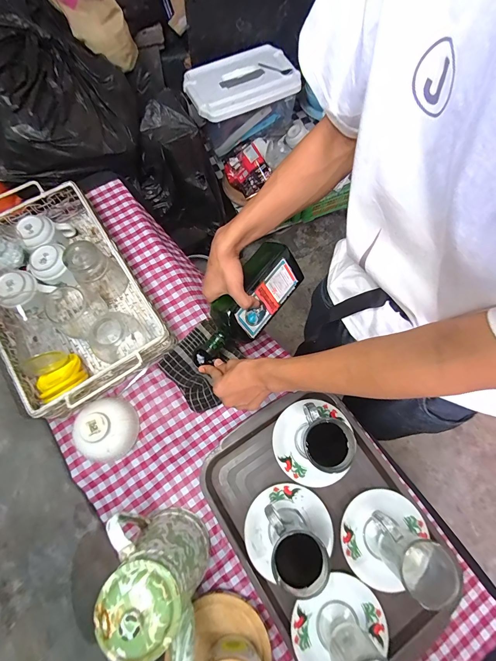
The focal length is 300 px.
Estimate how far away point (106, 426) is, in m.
0.49
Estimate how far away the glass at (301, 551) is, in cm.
45.9
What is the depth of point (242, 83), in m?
1.03
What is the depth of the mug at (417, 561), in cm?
45.3
